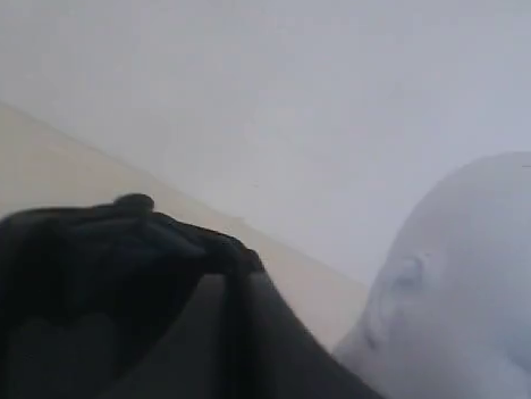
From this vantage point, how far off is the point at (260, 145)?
0.775 metres
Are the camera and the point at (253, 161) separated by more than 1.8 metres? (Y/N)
N
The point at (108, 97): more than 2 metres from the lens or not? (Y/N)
N
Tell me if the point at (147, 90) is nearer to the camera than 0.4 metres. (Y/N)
N
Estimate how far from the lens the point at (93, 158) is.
0.737 metres
